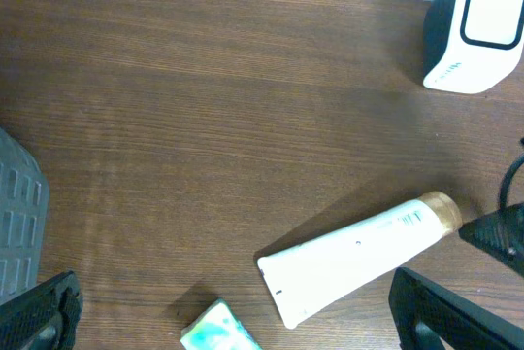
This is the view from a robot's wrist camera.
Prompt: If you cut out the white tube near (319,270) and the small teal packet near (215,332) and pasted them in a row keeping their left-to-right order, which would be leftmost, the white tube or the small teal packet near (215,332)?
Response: the small teal packet

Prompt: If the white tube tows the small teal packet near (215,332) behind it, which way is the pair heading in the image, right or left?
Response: right

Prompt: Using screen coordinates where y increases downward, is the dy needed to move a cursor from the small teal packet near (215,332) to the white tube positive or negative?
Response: negative

